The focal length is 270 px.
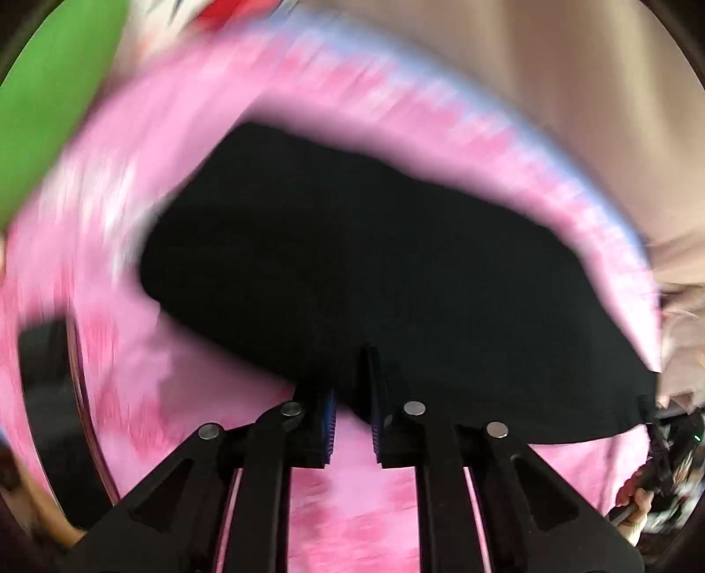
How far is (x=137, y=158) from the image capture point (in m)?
0.15

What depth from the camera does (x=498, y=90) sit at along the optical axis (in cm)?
29.6

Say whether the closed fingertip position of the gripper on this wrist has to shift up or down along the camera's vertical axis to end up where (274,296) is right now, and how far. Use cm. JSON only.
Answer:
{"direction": "up", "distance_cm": 2.9}

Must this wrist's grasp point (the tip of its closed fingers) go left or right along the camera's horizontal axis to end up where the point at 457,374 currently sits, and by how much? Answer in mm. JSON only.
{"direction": "right", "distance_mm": 72}

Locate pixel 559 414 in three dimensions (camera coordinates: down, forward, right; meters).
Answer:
(0.122, 0.180, 0.200)

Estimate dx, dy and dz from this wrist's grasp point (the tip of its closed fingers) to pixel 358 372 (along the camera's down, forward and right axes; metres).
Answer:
(0.013, 0.016, 0.005)

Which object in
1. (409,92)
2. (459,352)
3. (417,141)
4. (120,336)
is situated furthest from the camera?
(409,92)

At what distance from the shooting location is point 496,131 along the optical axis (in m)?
0.30

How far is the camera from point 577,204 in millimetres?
324

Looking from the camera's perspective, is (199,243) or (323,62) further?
(323,62)

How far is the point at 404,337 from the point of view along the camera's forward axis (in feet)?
0.53

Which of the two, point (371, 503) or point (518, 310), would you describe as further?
point (518, 310)

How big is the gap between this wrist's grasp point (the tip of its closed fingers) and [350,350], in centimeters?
1.9

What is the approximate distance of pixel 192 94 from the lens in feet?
0.59

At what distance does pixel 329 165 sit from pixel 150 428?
0.21 metres

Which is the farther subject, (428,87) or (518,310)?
(428,87)

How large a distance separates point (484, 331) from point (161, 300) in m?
0.21

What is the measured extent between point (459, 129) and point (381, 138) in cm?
12.8

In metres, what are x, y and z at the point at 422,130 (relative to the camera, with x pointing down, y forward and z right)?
(-0.162, 0.242, 0.075)

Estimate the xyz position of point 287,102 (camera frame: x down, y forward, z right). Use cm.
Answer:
(-16.7, 20.2, -5.7)

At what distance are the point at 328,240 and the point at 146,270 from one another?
0.12 m

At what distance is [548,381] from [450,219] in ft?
0.56

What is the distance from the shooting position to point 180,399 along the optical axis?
0.389ft

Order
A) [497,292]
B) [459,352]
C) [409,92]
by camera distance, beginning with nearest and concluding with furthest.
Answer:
[459,352] < [497,292] < [409,92]

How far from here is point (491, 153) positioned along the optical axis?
10.71 inches

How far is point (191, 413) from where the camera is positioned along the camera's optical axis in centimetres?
11.8

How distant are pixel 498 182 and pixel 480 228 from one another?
9.3 centimetres
